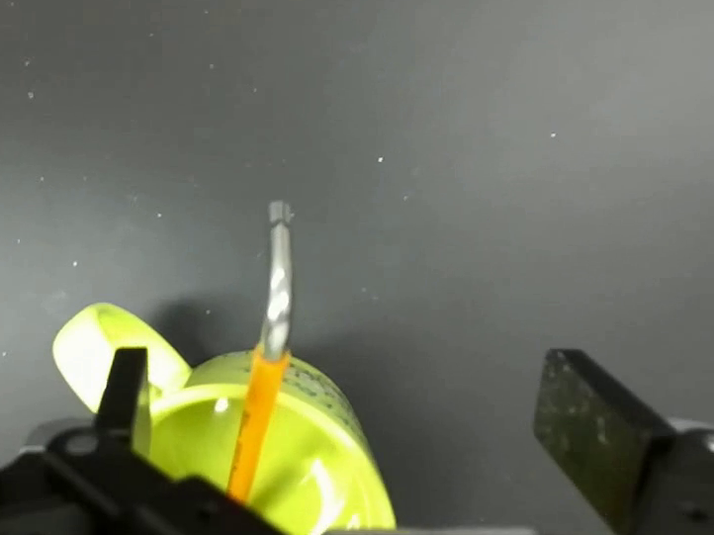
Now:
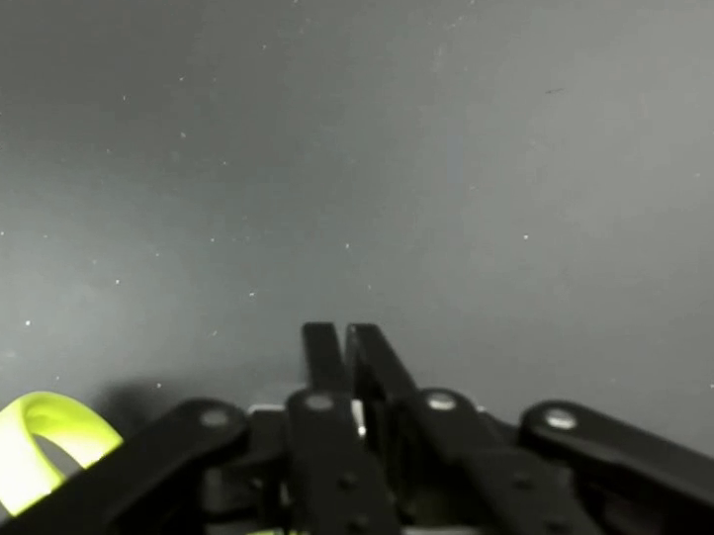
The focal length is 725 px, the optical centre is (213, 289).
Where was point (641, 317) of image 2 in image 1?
[670, 202]
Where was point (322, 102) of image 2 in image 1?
[344, 21]
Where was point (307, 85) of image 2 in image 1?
[327, 6]
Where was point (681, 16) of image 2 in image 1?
out of view
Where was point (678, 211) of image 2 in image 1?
[699, 95]
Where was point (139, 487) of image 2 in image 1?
on the gripper
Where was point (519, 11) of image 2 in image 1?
out of view
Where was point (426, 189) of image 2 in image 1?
[452, 97]
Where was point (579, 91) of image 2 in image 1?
out of view
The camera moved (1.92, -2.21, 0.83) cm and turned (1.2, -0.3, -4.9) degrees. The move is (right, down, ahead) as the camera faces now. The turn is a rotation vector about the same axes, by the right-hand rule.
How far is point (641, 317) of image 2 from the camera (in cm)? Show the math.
Same point in image 1: (670, 202)
Lens distortion: small
With the camera's turn undone = (670, 202) rotated by (-1.2, 0.3, 4.9) degrees = (680, 257)
Parallax in y = 257 - 317 = -60 px
Pixels from centre = 257 - 289 = -32 px
Depth = (focal length × move down - pixels from centre × move ahead) / parallax = (725 × (-2.21) - (-32) × 0.83) / (-60) = (-1602.25 - (-26.56)) / (-60) = -1575.69 / (-60) = 26.3 cm
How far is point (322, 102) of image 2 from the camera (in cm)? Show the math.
Same point in image 1: (344, 21)
Lens distortion: small
With the camera's turn undone = (344, 21) rotated by (-1.2, 0.3, 4.9) degrees = (369, 50)
Parallax in y = 50 - 102 = -52 px
Pixels from centre = 50 - 289 = -239 px
Depth = (focal length × move down - pixels from centre × move ahead) / parallax = (725 × (-2.21) - (-239) × 0.83) / (-52) = (-1602.25 - (-198.37)) / (-52) = -1403.88 / (-52) = 27.0 cm
